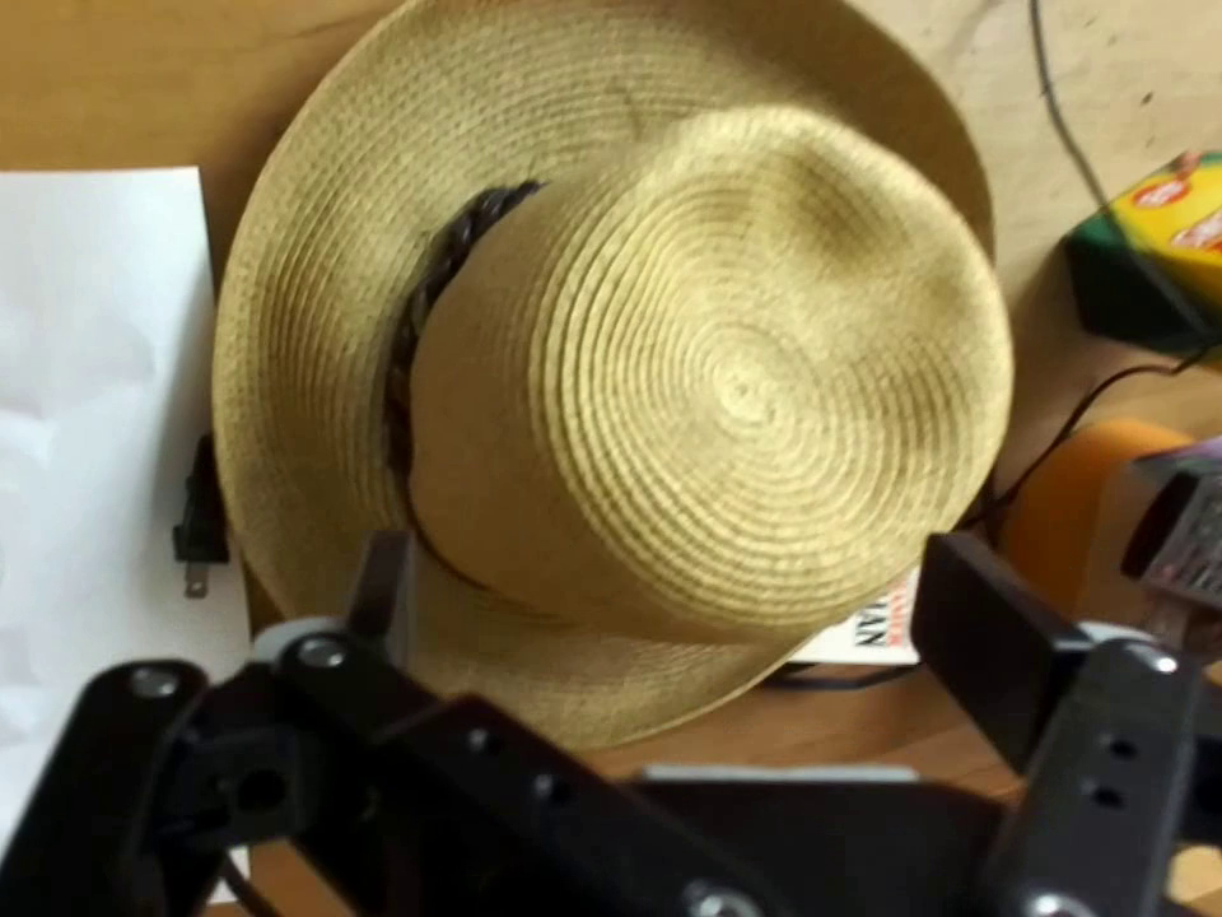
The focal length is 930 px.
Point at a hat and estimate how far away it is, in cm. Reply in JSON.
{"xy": [611, 352], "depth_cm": 24.4}
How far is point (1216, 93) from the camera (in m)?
0.422
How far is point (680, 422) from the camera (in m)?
0.254
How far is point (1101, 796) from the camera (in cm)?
8.4
